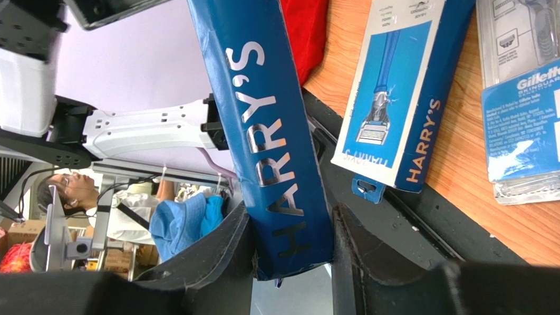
Prompt: Camera distance of the point at x=453, y=139?
A: 11.3 in
B: 17.8 in
C: 7.2 in
D: 27.9 in
Response: A: 11.3 in

Prompt: Camera distance of the point at x=383, y=199?
A: 13.9 in
B: 6.4 in
C: 4.4 in
D: 9.4 in
Response: A: 13.9 in

Prompt: Camera distance of the point at x=19, y=216?
A: 32.8 in
B: 58.1 in
Response: A: 32.8 in

Prompt: Camera distance of the point at x=149, y=18?
A: 11.0 in
B: 6.9 in
C: 28.1 in
D: 17.6 in
Response: C: 28.1 in

Prompt: Camera distance of the point at x=485, y=95?
A: 15.3 in
B: 9.4 in
Response: B: 9.4 in

Prompt: Camera distance of the point at x=61, y=94?
A: 40.7 in
B: 28.7 in
C: 82.0 in
D: 57.8 in
Response: B: 28.7 in

Prompt: how far away is the point at x=271, y=182 from the camera in this shot
A: 2.4 in
B: 4.7 in
Response: B: 4.7 in

Prompt: Please give distance of the point at x=19, y=216 from the point at x=271, y=182.
A: 37.7 in
B: 53.7 in
Response: A: 37.7 in

